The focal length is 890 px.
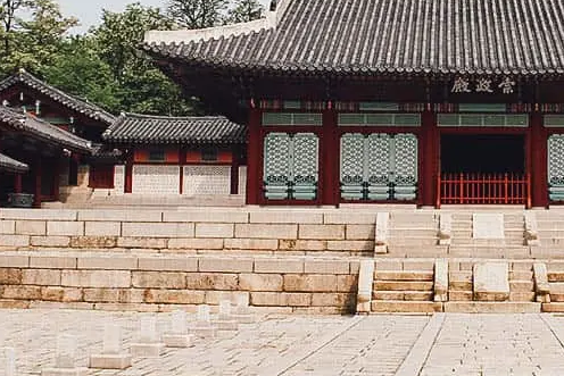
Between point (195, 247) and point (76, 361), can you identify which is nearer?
point (76, 361)

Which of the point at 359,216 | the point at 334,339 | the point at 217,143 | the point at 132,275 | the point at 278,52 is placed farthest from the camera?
the point at 217,143

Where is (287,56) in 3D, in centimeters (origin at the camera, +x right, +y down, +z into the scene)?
(17, -362, 2467)

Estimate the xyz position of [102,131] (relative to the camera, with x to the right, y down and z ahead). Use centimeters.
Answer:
(-778, -257, 4144)

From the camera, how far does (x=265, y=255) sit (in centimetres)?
1937

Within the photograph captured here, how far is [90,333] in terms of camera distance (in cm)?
1313

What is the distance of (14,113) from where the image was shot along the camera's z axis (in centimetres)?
3708

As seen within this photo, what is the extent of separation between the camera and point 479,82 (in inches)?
932

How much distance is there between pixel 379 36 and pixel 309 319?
43.3 ft

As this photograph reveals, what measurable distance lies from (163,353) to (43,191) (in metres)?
29.5

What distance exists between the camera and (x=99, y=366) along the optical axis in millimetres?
9438

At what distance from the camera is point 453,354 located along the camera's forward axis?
10159mm

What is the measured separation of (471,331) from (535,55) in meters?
13.8

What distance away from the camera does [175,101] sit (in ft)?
191

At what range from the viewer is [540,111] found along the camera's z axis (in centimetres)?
2406

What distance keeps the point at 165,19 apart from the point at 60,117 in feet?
74.1

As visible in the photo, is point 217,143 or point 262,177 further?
point 217,143

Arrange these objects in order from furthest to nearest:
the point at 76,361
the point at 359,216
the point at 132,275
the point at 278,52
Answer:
1. the point at 278,52
2. the point at 359,216
3. the point at 132,275
4. the point at 76,361

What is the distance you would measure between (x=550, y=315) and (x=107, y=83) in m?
46.5

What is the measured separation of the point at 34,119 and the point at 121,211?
62.2 feet

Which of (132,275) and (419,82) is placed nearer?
(132,275)

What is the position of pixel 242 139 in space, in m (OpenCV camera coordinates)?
(-1.55, -2.04, 37.67)

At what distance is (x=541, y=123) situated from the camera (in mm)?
24034
